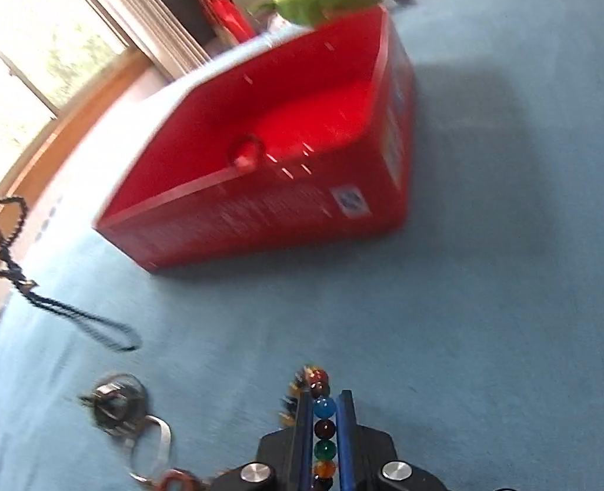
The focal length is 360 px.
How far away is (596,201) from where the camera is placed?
0.153 meters

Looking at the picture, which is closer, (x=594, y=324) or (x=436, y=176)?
(x=594, y=324)

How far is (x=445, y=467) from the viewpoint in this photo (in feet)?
0.391

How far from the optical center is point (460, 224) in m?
0.188

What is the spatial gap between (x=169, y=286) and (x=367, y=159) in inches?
7.68

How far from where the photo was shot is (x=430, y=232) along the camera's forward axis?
19.4cm

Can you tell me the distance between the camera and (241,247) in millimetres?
250

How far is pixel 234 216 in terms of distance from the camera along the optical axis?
224 mm

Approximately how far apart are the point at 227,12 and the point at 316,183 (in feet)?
7.952

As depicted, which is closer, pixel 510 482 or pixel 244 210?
pixel 510 482

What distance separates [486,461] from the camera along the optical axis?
0.112 m

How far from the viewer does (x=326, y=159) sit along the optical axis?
0.172 metres

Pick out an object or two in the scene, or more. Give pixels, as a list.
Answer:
- colourful bracelet [324, 427]

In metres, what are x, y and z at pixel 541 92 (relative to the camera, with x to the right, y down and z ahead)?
(0.183, -0.131, 0.221)

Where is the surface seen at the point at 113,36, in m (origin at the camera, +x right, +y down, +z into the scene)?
(-1.132, -1.319, 1.707)

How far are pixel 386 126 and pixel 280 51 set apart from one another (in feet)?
0.726

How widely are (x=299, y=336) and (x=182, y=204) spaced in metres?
0.112

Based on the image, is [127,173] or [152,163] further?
[152,163]
